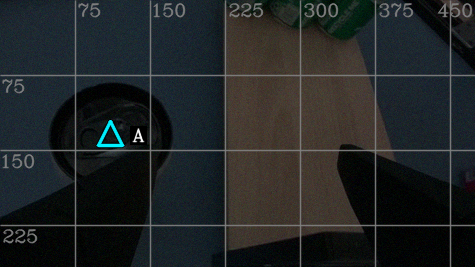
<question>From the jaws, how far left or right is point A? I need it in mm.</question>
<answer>left: 61</answer>
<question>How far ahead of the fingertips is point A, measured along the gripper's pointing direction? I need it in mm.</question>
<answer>26</answer>
